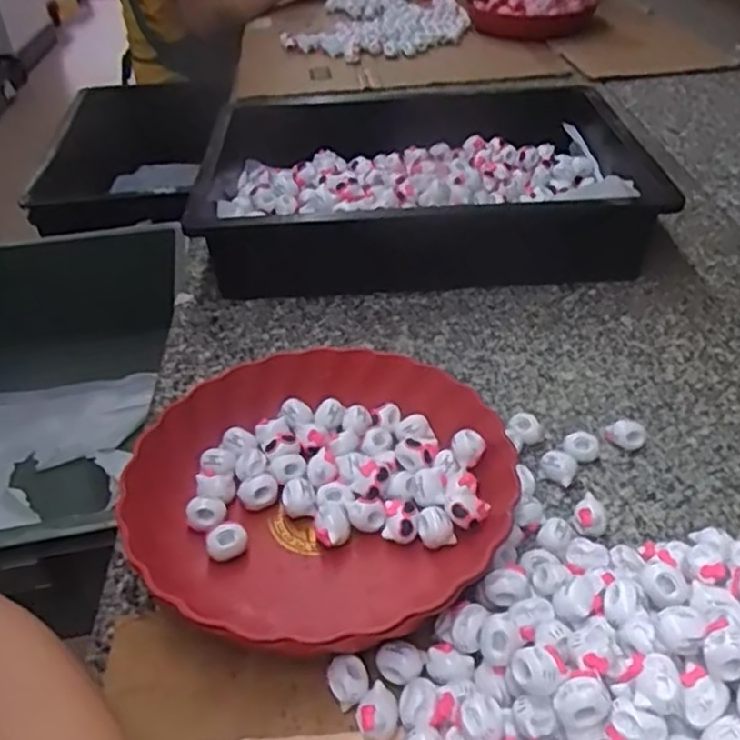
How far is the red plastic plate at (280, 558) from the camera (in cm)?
48.0
